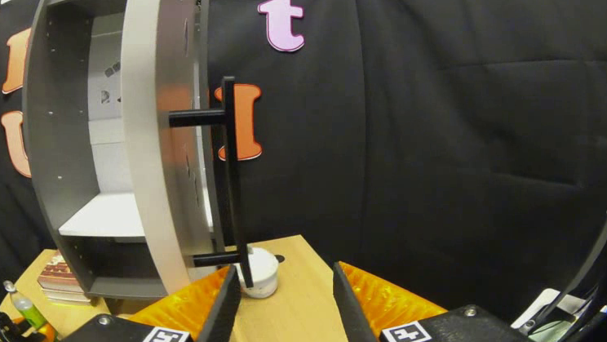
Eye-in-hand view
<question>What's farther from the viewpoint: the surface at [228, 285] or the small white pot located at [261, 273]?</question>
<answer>The small white pot located at [261, 273]</answer>
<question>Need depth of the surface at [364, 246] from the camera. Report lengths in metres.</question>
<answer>~1.219 metres</answer>
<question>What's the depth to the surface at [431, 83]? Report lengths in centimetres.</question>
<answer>~78.4 centimetres</answer>
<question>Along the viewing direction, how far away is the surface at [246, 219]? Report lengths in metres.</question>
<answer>~1.046 metres</answer>
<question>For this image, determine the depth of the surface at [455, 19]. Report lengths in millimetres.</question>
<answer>~613 millimetres</answer>
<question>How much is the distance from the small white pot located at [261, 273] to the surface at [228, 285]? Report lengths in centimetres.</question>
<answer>~56.3 centimetres</answer>
